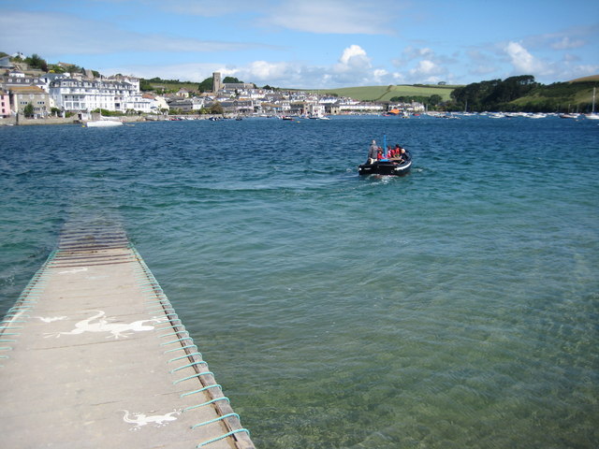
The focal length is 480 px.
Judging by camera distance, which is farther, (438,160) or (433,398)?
(438,160)

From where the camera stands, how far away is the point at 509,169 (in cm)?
3759

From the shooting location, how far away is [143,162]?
4506 centimetres

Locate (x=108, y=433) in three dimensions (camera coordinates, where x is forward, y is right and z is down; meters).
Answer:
(5.32, -2.14, 2.34)

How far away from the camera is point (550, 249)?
15297 millimetres

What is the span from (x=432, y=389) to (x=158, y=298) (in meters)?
5.47

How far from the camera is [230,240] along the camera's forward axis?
55.4 ft

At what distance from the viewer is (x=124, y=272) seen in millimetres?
11500

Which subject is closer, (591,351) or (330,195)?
(591,351)

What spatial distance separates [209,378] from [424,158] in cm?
4509

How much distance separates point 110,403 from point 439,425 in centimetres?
453

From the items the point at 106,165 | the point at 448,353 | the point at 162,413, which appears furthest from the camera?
the point at 106,165

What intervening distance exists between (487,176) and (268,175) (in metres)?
15.8

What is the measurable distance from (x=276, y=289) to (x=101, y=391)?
6225 millimetres

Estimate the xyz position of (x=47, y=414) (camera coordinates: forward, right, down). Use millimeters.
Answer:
(5648, -2992, 2259)

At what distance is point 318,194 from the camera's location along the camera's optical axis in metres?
27.0

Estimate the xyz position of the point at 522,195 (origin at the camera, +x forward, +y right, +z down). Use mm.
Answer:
(25656, 12026, -1538)

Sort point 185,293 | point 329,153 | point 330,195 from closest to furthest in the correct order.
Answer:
1. point 185,293
2. point 330,195
3. point 329,153

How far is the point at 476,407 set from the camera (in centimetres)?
730

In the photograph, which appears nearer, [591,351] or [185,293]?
[591,351]

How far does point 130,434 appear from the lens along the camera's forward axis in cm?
529

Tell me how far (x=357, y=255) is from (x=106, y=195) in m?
17.6

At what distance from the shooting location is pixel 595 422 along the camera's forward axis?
6918 mm
